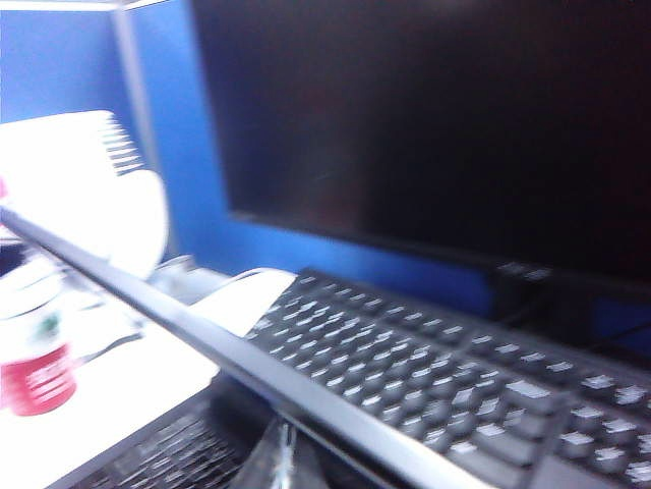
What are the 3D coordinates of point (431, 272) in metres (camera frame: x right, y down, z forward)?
(0.108, 0.032, 0.497)

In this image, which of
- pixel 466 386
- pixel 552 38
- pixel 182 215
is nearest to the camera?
pixel 552 38

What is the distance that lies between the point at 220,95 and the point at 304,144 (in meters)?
0.112

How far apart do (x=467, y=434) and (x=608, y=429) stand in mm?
89

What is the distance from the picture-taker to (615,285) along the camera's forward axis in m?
0.284

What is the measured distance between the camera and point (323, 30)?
0.348m

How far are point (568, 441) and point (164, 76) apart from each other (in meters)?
0.675

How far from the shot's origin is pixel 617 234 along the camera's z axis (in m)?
0.273

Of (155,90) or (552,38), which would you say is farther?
(155,90)

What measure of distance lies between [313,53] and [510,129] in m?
0.164

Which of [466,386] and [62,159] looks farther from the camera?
[62,159]

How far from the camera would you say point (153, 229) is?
2.028 feet

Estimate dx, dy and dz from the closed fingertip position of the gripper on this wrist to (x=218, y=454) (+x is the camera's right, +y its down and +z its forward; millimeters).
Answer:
(-77, 123, 256)

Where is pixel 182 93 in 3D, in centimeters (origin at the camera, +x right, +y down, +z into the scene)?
(-21.6, -21.8, 67.5)

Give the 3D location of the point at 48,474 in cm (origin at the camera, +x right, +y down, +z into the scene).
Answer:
(-21.8, 17.8, 35.6)

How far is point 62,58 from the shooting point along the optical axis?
68.6 centimetres

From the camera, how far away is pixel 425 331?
40.1 centimetres

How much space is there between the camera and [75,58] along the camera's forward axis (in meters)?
0.699

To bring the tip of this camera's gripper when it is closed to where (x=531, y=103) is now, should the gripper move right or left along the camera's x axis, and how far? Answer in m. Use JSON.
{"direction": "right", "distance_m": 0.127}

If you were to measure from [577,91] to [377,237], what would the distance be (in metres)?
0.182

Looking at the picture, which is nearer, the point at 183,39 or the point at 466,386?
the point at 466,386

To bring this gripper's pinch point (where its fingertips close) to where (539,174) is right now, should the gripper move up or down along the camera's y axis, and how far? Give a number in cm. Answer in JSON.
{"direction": "up", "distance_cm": 7.9}

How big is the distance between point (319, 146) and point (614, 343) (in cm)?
29.4

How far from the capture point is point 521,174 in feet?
0.965

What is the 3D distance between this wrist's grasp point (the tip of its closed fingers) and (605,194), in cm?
24.9

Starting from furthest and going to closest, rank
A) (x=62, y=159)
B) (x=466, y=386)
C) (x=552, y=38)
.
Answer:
(x=62, y=159) → (x=466, y=386) → (x=552, y=38)

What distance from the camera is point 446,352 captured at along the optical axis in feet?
1.244
